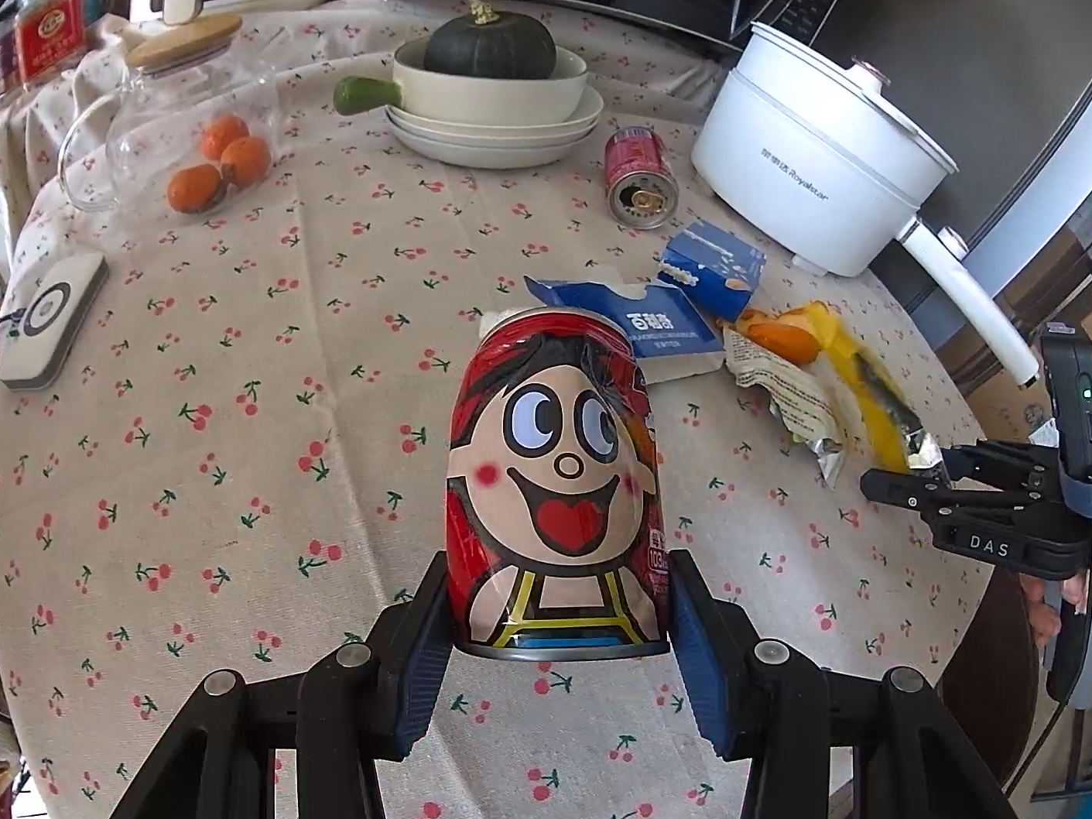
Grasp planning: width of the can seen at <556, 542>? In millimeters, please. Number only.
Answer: 47
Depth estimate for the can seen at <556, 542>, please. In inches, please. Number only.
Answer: 3.6
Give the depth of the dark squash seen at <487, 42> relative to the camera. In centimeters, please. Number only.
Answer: 23.9
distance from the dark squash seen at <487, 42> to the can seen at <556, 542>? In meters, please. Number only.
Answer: 0.333
